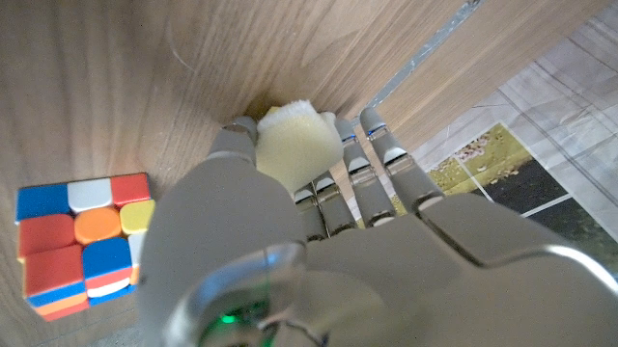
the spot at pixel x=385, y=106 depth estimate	0.217 m
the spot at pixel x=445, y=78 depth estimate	0.226 m
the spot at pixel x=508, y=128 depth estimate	0.327 m
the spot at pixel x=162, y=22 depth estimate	0.082 m
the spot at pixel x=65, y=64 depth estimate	0.079 m
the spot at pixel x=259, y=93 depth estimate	0.131 m
